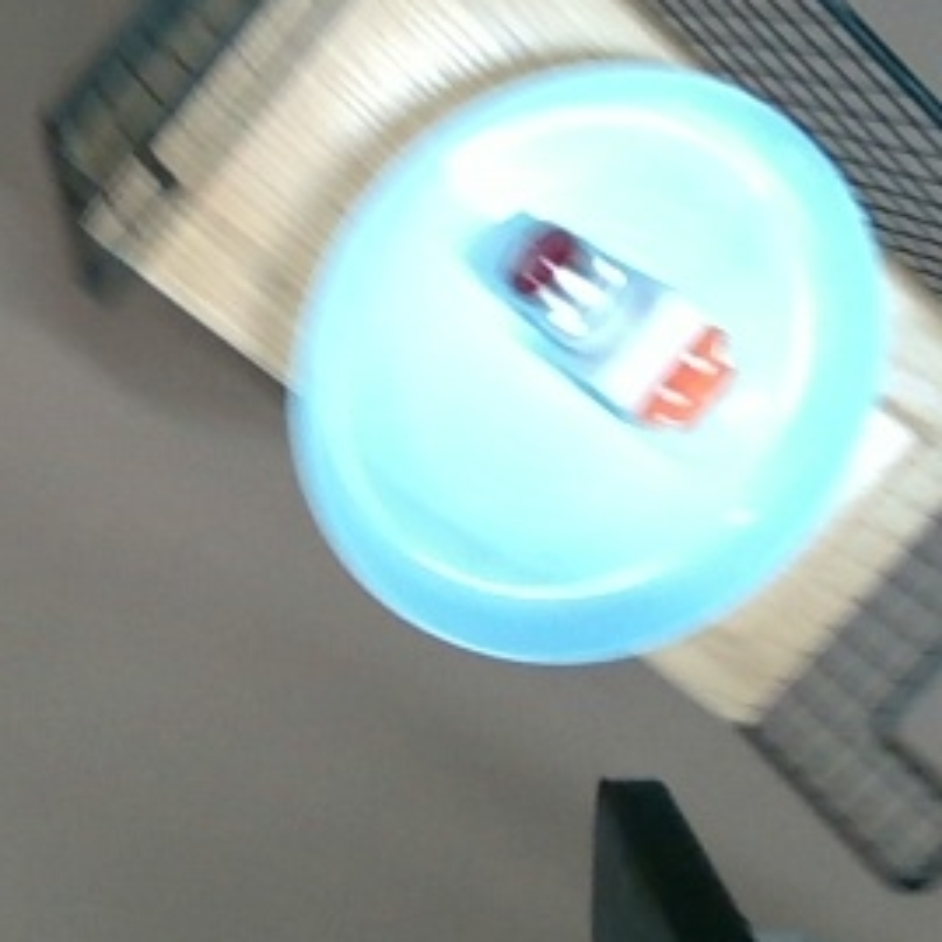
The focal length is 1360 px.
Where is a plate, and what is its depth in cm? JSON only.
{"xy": [534, 534], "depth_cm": 43.6}
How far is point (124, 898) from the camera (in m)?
0.63
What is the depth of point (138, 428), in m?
0.56
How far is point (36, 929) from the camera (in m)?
0.62
